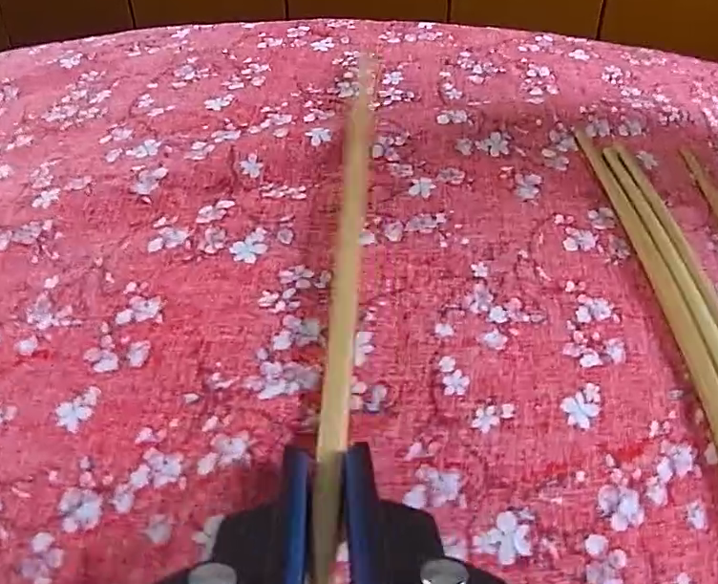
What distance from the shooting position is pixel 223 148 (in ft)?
0.68

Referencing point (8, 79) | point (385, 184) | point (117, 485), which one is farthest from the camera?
point (8, 79)

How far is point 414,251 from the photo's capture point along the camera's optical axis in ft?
0.57

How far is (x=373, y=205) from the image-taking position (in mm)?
187

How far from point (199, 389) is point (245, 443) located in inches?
0.78

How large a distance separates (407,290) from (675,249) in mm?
95

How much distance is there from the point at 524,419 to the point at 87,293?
0.13 metres

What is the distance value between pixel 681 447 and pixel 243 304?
0.407 ft

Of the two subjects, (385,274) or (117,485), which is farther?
(385,274)

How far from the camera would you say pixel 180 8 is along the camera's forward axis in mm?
1240

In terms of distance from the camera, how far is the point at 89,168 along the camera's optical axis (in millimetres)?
199

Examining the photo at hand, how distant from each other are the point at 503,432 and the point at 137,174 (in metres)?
0.15

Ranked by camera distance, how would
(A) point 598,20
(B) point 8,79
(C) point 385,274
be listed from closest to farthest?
(C) point 385,274, (B) point 8,79, (A) point 598,20

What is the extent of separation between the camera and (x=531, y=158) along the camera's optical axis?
20.9 centimetres

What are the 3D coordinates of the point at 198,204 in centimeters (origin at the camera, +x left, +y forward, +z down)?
(5.3, 18.7, -2.9)

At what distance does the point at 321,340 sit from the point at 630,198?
12.4 cm

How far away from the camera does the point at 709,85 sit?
264mm

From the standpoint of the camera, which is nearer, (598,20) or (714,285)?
(714,285)

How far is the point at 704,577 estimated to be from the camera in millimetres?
109

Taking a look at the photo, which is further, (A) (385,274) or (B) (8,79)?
(B) (8,79)

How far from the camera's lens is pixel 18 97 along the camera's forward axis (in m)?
0.24

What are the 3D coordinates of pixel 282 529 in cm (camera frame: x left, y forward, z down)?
(1.2, 9.1, 3.9)

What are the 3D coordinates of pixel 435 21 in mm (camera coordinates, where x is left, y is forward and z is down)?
(-186, 1272, -635)
